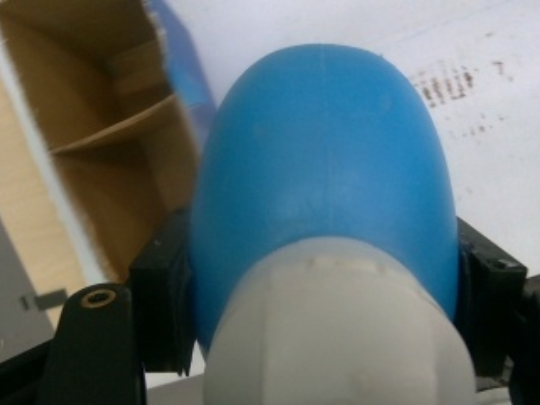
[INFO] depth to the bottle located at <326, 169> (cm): 7.2
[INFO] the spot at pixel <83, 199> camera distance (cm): 26.5
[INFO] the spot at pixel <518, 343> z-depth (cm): 7.2
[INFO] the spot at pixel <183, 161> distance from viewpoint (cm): 40.7
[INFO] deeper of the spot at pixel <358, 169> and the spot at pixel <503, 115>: spot at pixel <503, 115>
